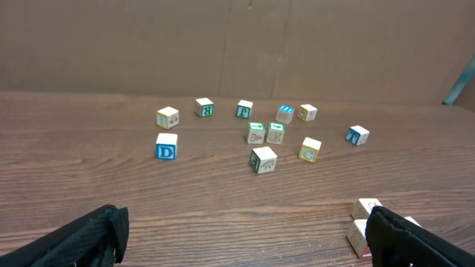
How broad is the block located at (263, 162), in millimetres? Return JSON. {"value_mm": 47}
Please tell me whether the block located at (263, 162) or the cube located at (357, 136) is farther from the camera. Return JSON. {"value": "cube"}
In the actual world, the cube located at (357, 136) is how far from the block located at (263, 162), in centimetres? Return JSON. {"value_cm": 25.1}
